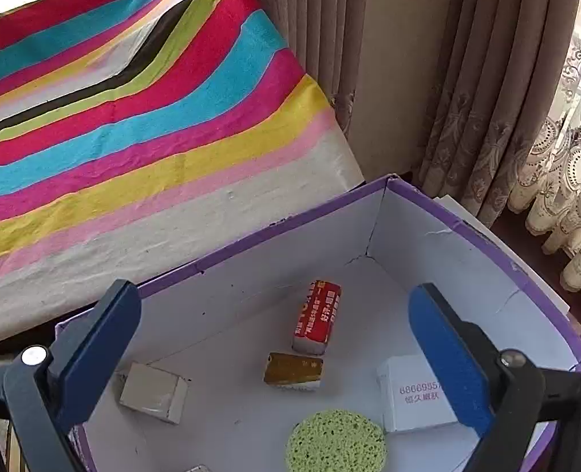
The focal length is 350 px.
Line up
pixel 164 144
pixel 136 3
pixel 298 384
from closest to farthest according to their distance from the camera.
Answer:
1. pixel 298 384
2. pixel 164 144
3. pixel 136 3

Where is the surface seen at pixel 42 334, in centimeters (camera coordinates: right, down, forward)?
(-17.9, 8.0, 20.5)

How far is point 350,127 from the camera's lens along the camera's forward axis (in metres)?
0.816

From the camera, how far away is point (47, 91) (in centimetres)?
42.9

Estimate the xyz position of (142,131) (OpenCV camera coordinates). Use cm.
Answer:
(-16.2, -11.0, 34.8)

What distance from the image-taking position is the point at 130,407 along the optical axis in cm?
23.8

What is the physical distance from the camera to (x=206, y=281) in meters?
0.252

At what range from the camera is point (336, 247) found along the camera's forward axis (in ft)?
1.081

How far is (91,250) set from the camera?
0.242m

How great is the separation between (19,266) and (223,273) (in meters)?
0.172

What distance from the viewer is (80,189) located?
0.936 ft

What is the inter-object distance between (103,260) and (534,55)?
0.846 metres

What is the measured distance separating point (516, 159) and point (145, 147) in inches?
33.22

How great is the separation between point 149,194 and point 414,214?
23.1cm

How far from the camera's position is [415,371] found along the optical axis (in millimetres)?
260

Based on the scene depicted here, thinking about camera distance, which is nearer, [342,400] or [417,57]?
[342,400]

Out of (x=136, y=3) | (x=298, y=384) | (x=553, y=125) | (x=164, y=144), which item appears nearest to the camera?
(x=298, y=384)

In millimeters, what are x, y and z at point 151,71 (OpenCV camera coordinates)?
(-194, -225, 424)

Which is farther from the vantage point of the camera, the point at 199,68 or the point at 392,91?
the point at 392,91

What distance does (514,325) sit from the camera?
24.5cm

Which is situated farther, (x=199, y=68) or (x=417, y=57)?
(x=417, y=57)

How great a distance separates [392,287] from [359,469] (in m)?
0.187

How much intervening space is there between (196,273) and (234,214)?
59 millimetres
